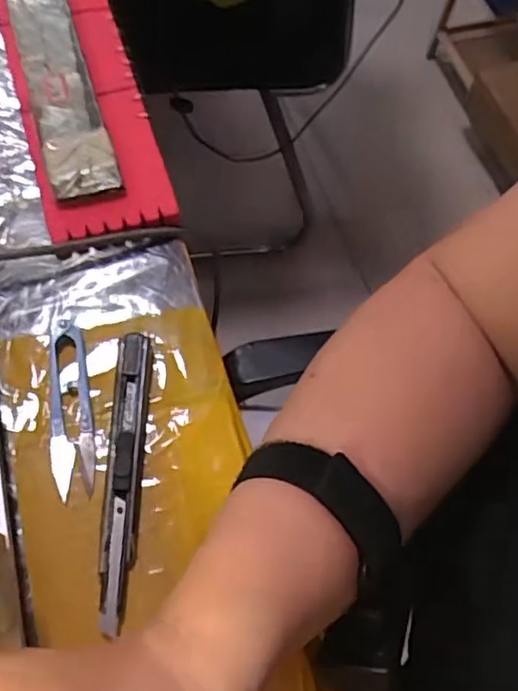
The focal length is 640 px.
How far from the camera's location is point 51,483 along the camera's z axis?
327 mm

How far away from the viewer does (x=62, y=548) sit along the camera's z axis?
1.025 feet

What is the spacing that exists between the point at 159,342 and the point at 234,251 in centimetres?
99.1

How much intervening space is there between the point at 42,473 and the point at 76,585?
0.063 m

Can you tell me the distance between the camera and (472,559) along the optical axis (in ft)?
1.141

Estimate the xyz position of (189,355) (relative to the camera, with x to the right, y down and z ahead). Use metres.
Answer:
(-0.041, 0.007, 0.370)

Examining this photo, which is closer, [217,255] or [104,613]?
[104,613]

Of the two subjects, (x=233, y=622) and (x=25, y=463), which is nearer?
(x=233, y=622)

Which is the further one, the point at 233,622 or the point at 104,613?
the point at 104,613

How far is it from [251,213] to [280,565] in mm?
1103

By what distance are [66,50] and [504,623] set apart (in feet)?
1.496

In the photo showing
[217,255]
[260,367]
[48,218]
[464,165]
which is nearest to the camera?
[48,218]

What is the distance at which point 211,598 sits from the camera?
0.202 m

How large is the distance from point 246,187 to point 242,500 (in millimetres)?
1007

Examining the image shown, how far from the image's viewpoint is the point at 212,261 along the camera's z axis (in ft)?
4.387

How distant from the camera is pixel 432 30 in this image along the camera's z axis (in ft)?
5.256

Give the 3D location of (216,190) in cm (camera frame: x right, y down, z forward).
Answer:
(-8.0, -27.6, 116.9)

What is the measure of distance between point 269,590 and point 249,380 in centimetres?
34.4

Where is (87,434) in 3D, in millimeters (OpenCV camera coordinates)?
(-93, 49, 335)

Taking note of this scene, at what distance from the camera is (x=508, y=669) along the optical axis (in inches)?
12.80

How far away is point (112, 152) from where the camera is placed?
0.413m

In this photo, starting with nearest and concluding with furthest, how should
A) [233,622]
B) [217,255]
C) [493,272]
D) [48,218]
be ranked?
1. [233,622]
2. [493,272]
3. [48,218]
4. [217,255]

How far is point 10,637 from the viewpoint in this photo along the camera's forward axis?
0.852ft
